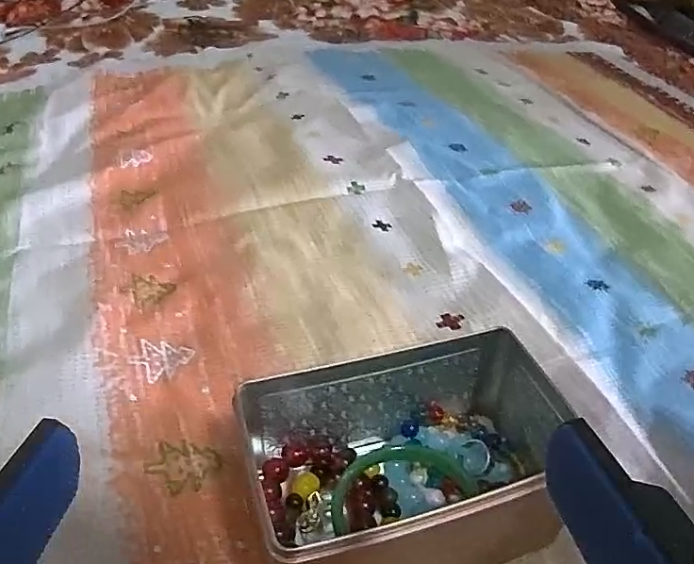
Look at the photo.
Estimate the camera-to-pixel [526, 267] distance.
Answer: Its depth is about 0.452m.
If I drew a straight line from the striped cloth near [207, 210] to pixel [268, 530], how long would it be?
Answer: About 0.338m, straight-line.
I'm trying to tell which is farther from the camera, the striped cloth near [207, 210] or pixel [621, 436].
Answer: It's the striped cloth near [207, 210].
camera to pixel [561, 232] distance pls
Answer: 0.499m, roughly.
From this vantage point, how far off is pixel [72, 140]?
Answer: 0.575m or so.
